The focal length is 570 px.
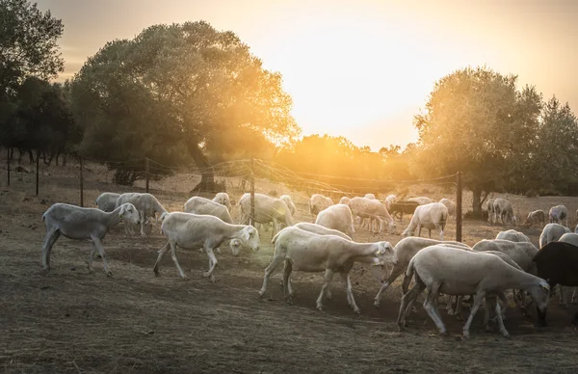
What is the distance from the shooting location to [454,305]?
1377 centimetres

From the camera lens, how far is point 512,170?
40812 millimetres

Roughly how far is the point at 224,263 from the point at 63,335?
28.5 ft

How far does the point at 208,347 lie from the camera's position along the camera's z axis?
27.7ft

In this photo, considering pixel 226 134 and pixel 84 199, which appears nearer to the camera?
pixel 84 199

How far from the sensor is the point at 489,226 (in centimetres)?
3531

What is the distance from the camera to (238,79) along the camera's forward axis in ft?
139

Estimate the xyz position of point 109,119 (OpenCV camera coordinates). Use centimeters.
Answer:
(-1351, -511, 4291)

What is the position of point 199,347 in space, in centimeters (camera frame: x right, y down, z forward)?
(-131, 236, 841)

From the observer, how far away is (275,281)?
15.0m

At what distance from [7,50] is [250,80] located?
1634cm

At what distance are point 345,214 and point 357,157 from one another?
145 feet

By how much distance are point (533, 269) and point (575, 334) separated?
121 inches

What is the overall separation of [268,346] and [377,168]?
56.6m

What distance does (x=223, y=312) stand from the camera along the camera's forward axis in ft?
35.8

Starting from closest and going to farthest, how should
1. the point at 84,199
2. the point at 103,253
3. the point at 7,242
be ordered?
the point at 103,253 < the point at 7,242 < the point at 84,199

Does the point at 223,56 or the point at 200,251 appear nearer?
the point at 200,251

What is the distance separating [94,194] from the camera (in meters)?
32.8

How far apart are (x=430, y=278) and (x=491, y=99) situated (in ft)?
109

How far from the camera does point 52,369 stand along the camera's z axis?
23.6 ft

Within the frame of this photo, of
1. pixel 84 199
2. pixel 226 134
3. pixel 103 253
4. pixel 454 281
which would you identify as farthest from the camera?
pixel 226 134

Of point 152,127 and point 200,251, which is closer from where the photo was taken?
point 200,251

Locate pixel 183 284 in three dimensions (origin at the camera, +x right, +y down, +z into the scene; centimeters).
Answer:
(-249, 231, 1348)
